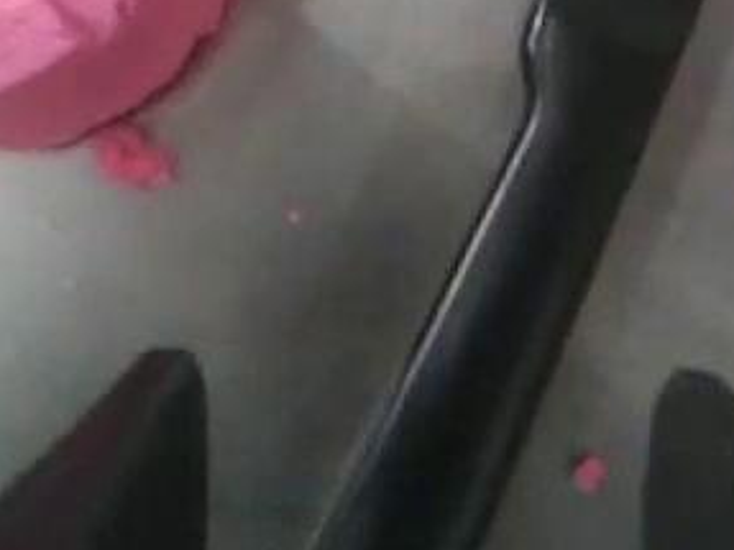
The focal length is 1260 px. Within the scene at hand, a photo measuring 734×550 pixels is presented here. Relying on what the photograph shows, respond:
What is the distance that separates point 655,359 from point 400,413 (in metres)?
0.034

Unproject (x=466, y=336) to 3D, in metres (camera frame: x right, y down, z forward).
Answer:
(0.012, 0.007, 0.154)

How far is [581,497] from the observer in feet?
0.532

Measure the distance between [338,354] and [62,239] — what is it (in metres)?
0.039

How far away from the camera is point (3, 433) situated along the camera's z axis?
167 millimetres

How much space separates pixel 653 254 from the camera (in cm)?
16.3

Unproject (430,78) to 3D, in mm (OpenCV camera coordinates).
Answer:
(8, -26, 165)

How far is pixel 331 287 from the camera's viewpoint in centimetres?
16.5

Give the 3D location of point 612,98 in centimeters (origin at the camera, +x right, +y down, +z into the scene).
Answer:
(3.1, -2.2, 15.4)

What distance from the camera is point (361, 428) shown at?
164mm

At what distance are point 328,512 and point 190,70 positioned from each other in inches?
2.36

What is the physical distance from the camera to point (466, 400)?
6.04 inches

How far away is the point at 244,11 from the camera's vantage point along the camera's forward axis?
0.547 ft

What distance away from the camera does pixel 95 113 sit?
15.8 cm

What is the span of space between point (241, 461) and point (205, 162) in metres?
0.039

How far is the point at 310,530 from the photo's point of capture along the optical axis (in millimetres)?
163

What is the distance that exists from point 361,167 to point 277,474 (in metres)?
0.041
